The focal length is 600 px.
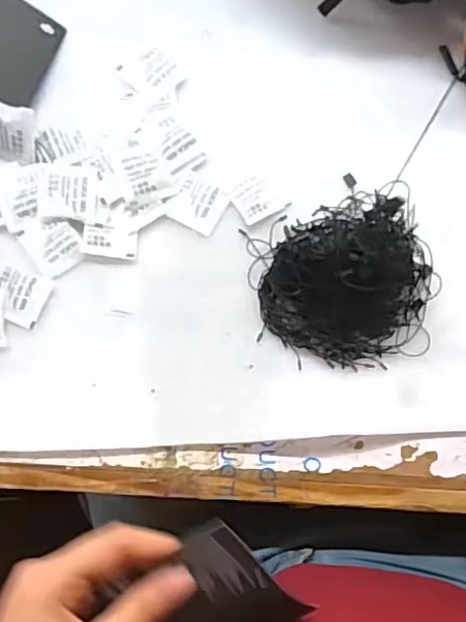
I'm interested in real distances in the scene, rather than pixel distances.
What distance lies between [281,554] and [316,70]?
384 mm

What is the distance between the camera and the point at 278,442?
1.440 feet

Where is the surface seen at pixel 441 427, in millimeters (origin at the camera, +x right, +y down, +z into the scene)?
(156, 86, 424)

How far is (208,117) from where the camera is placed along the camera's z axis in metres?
0.51

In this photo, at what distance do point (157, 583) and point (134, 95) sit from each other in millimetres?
371

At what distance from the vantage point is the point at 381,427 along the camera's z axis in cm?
43.0

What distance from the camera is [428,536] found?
0.47 m

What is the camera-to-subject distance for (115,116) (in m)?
0.51

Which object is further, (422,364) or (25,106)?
(25,106)

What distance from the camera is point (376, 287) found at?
41.3cm

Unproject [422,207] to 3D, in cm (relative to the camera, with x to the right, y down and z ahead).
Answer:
(14.1, -7.5, 45.0)

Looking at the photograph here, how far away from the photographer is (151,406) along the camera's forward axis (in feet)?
1.48

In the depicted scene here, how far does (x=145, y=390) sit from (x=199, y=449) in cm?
5.9

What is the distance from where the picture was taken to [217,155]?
0.50 m

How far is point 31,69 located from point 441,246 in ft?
1.11

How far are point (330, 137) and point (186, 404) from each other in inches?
9.20

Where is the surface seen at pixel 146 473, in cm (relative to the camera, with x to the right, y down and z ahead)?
(-6.4, 12.2, 44.6)

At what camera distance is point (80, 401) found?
464 mm

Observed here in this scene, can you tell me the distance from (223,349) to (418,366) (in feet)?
0.48

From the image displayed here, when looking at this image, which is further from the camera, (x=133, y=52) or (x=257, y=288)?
(x=133, y=52)
